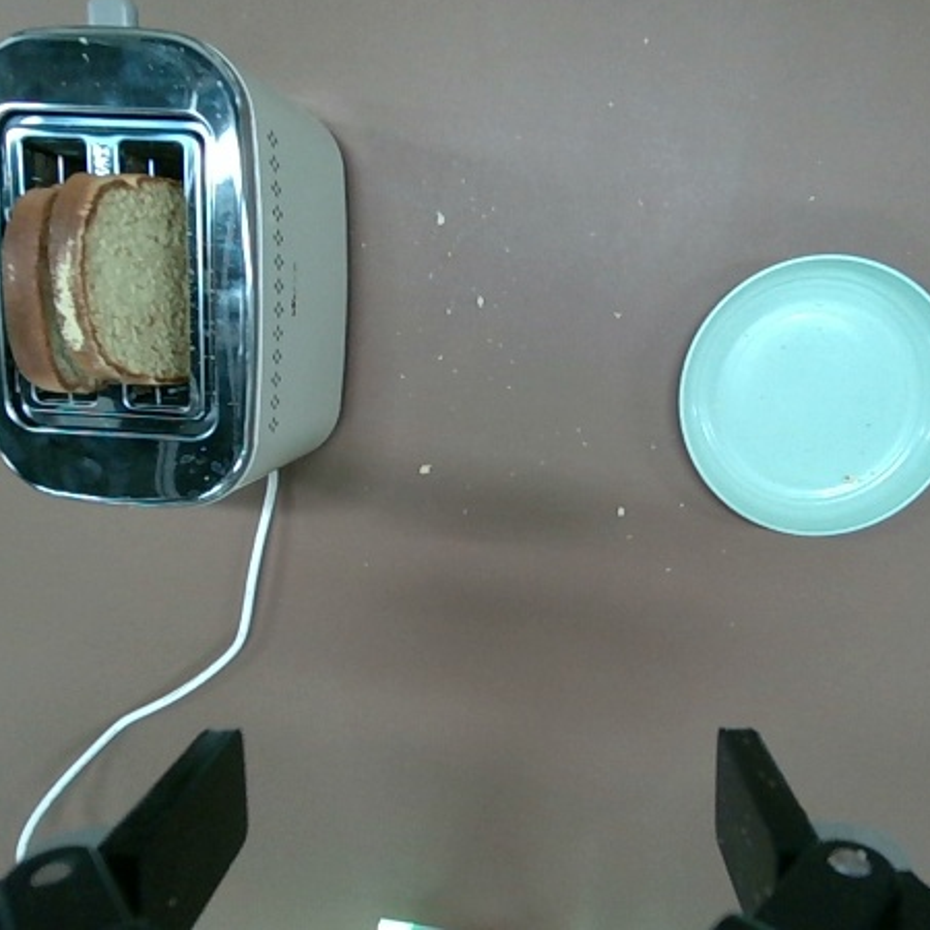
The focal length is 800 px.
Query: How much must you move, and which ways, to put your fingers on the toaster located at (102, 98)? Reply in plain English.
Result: For the tool tip to get to the toaster, move it 208 mm left, 215 mm up and 257 mm forward.
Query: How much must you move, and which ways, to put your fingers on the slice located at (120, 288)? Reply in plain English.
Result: For the tool tip to get to the slice located at (120, 288), move it 198 mm left, 119 mm up and 248 mm forward.
